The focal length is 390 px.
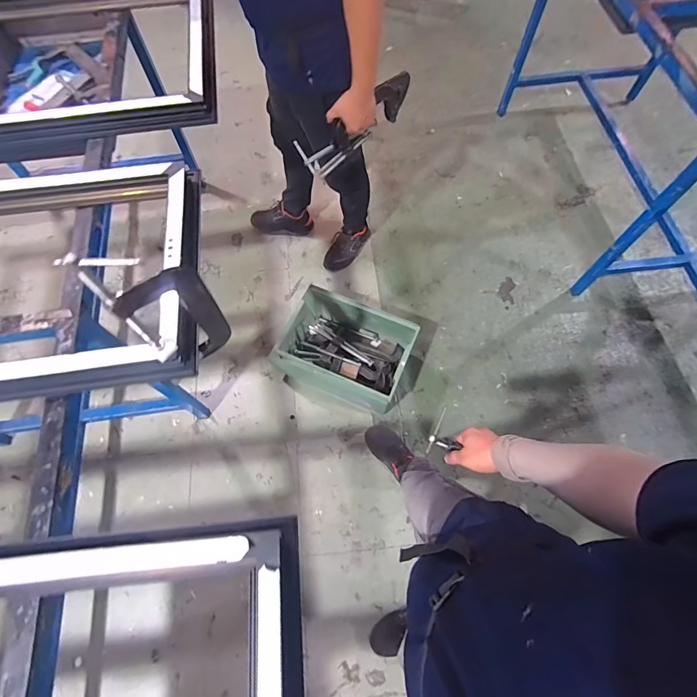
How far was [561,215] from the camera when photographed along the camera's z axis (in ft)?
6.470

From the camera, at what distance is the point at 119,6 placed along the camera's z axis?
127.4 centimetres

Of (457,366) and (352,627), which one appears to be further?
(457,366)

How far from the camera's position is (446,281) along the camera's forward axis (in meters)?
1.754

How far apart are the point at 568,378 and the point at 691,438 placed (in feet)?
1.501

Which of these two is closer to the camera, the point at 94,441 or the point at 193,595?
the point at 193,595

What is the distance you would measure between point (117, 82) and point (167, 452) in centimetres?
123.1

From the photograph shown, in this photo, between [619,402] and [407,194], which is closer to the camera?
[619,402]

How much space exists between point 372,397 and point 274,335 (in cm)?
57.2

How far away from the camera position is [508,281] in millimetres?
1751

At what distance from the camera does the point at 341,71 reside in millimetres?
992

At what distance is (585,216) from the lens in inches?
76.82

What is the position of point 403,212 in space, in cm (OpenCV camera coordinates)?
(26.9, -67.1, 191.3)

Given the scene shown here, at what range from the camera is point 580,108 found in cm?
203.3

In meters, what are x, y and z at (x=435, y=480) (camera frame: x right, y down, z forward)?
(0.196, 0.298, 0.872)

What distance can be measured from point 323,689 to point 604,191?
238.6cm

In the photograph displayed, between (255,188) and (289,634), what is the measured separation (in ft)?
6.228

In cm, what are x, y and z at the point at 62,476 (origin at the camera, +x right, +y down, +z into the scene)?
(-50.6, 22.7, 68.0)

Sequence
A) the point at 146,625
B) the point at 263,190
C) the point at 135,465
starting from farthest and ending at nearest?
the point at 263,190 > the point at 135,465 > the point at 146,625

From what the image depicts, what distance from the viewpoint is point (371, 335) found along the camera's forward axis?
5.175 ft

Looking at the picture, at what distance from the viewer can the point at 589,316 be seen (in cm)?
168.2

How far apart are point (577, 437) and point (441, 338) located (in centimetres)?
63.2

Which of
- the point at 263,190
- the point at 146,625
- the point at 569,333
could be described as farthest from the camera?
the point at 263,190
